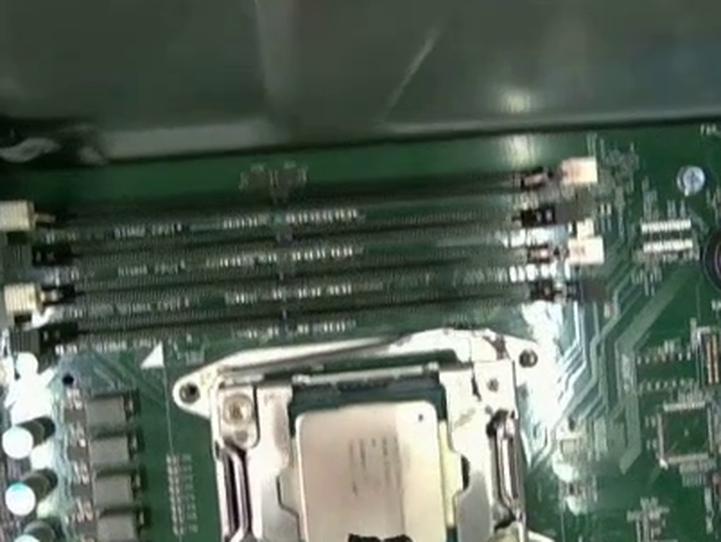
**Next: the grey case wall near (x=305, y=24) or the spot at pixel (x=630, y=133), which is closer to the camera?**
The grey case wall near (x=305, y=24) is nearer.

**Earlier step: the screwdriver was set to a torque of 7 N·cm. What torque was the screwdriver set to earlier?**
7 N·cm

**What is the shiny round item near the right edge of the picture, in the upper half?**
It is a silver screw head on the green board.

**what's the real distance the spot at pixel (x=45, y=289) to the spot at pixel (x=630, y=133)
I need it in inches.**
It's about 6.5 inches.

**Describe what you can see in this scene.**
A green motherboard sits beside a smooth grey panel that fills the top of the view. A silver metal frame surrounds a processor at the bottom centre, and long dark memory slots with light and dark end clips run across above it. Small electronic parts are spread along the left and right sides, and the image is a little blurry with bright glare in places.

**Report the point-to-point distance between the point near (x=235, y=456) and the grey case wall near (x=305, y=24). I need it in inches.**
Around 4.8 inches.

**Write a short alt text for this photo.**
Close-up view of a green computer circuit board with a processor in its socket and a row of long, dark slots.

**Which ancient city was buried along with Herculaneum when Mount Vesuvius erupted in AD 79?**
Pompeii was buried in that eruption along with Herculaneum.

